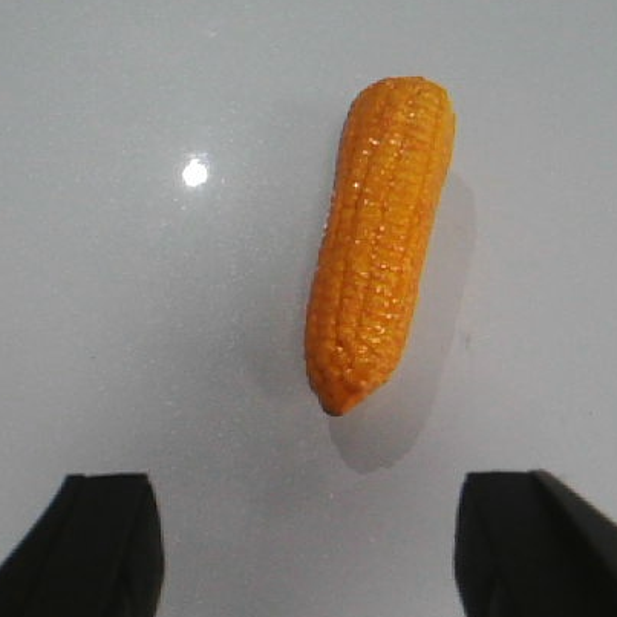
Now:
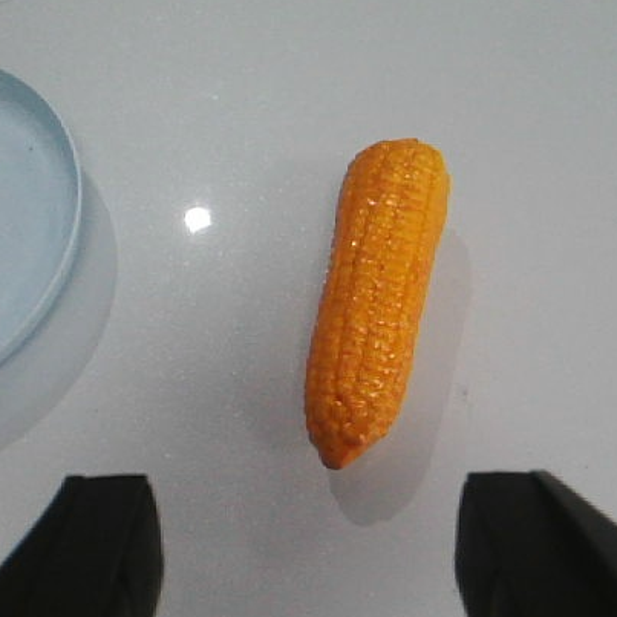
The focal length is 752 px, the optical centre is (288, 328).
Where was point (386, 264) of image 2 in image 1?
[389, 206]
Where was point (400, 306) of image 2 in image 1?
[403, 250]
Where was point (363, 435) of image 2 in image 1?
[364, 381]
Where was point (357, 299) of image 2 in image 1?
[359, 242]
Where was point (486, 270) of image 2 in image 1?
[491, 214]
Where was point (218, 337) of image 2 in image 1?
[216, 283]
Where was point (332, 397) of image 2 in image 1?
[333, 342]
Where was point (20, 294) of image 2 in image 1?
[13, 239]
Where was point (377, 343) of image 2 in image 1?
[379, 288]
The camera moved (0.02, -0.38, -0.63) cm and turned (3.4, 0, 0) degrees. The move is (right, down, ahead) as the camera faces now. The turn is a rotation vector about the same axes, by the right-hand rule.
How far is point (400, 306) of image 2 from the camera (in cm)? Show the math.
Match in image 1: (403, 250)
Lens distortion: small
Without the rotation = (403, 250) rotated by (-3.4, 0, 0) degrees = (402, 295)
Disparity in y = 295 - 306 = -11 px
Pixels from centre = 295 - 328 = -33 px
Depth = (focal length × move down - pixels from centre × move ahead) / disparity = (752 × (-0.38) - (-33) × (-0.63)) / (-11) = (-285.76 - 20.79) / (-11) = -306.55 / (-11) = 27.9 cm
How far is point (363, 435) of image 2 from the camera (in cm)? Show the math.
Match in image 1: (364, 381)
Lens distortion: small
Without the rotation = (364, 381) rotated by (-3.4, 0, 0) degrees = (364, 426)
Disparity in y = 426 - 435 = -9 px, too small to triangulate
Depth by eye ≈ 27.3 cm
